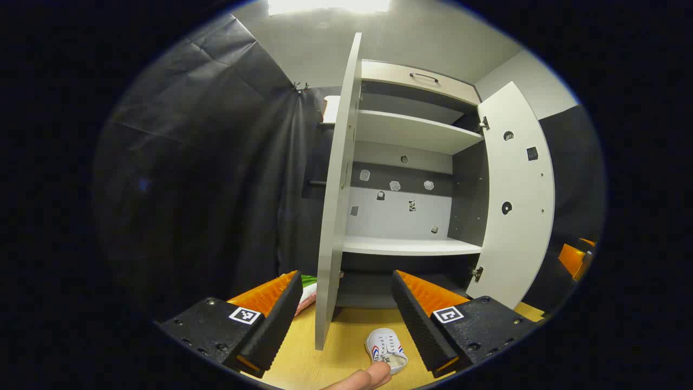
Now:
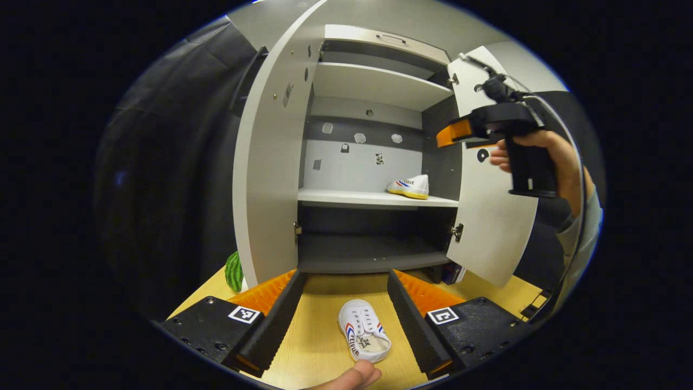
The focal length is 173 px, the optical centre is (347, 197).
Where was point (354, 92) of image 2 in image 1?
[391, 139]
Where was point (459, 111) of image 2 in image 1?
[489, 158]
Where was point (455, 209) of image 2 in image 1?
[477, 254]
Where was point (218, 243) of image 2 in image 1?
[251, 272]
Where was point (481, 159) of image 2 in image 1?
[504, 211]
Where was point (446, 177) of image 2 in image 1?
[472, 225]
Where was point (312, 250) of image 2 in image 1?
[349, 289]
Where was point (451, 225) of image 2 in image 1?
[472, 267]
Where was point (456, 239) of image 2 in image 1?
[475, 279]
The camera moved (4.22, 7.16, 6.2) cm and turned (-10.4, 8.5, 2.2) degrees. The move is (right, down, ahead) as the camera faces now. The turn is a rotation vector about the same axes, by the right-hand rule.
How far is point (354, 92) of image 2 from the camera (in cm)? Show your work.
Match in image 1: (391, 139)
Lens distortion: too large to triangulate
Depth by eye ≈ 55.6 cm
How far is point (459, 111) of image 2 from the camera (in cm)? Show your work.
Match in image 1: (489, 158)
Lens distortion: too large to triangulate
Depth by eye ≈ 39.2 cm
